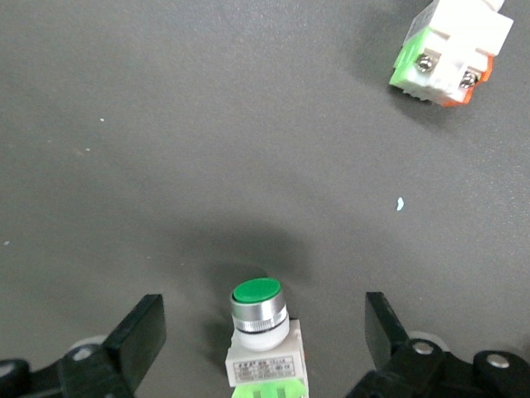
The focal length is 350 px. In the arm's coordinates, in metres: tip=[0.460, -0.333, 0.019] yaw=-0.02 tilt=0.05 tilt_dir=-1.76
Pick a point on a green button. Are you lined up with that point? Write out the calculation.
Green button: pixel (258, 289)
Where the gripper would land: (266, 315)
Gap right in the picture ≈ -0.004 m
Gap up in the picture ≈ 0.009 m
Picture right, in the arm's axes = (cos(yaw), sin(yaw)) = (cos(-0.02), sin(-0.02)) = (1.000, -0.020)
Picture up, in the arm's axes = (-sin(yaw), cos(yaw)) = (0.020, 1.000)
Move = gap right × picture right + gap up × picture up = -0.004 × (1.000, -0.020) + 0.009 × (0.020, 1.000) = (-0.004, 0.009) m
New position = tip + move = (0.460, -0.333) + (-0.004, 0.009) = (0.456, -0.324) m
Length of the move = √((-0.004)² + 0.009²) = 0.010 m
Lined up (within 0.02 m)? 0.010 < 0.02, so yes
